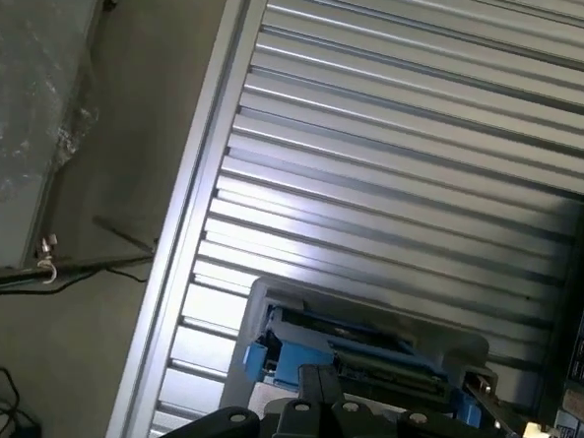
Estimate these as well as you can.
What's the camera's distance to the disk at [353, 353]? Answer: about 0.209 m
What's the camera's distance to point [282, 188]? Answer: about 0.353 m
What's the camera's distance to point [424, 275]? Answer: about 0.345 m
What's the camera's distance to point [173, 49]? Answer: about 1.239 m
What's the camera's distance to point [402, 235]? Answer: about 0.347 m
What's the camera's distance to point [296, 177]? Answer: about 0.353 m
